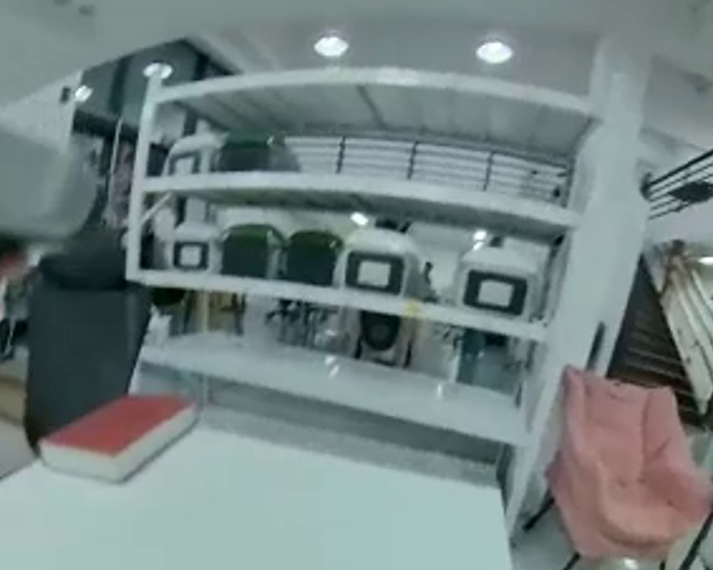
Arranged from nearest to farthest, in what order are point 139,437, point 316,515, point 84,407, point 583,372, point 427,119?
point 316,515 → point 139,437 → point 84,407 → point 583,372 → point 427,119

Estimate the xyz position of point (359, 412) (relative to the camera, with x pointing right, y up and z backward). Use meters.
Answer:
(0.004, -0.758, -2.222)

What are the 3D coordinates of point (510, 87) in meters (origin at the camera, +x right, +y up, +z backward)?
(0.528, 0.761, -1.375)

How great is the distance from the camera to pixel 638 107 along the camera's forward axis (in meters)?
1.581

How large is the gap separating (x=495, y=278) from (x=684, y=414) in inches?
157.34

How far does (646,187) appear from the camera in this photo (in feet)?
20.554

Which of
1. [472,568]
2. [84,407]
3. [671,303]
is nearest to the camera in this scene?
[472,568]

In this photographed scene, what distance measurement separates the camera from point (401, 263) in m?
1.463

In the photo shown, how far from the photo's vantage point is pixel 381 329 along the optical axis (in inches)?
111.34

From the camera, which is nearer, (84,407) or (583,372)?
(84,407)

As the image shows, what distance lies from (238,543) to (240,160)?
1700 millimetres

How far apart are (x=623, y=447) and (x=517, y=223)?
116.4 centimetres

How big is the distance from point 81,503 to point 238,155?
162.7cm

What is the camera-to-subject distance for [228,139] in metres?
1.832

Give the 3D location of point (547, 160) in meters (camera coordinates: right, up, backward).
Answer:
(0.935, 0.687, -1.878)

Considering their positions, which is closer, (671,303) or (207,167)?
(207,167)

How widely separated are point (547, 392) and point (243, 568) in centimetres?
128.6

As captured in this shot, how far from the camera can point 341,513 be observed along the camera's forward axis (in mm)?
497

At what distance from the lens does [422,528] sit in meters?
0.472

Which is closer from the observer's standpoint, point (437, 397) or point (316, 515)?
point (316, 515)

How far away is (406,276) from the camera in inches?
57.61

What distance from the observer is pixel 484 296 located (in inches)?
55.75

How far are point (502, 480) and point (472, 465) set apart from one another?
199 millimetres
